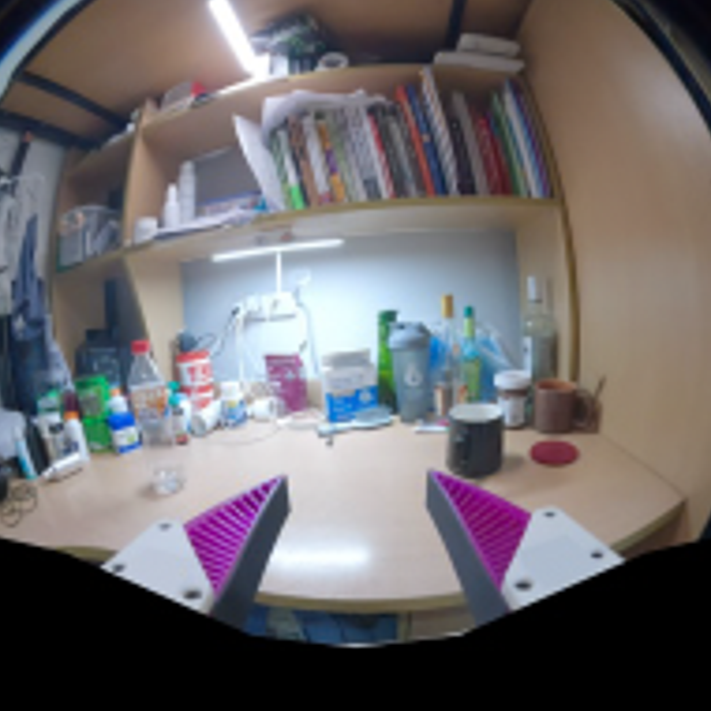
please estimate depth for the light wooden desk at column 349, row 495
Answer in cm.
around 45.8 cm
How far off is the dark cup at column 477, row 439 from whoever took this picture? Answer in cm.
around 45.0 cm
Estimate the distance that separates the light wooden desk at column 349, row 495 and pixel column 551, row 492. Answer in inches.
around 11.9 in
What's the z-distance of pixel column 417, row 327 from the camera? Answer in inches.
around 28.1 in
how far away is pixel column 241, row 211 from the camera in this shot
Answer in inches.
around 23.4 in
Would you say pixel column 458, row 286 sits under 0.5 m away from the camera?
no
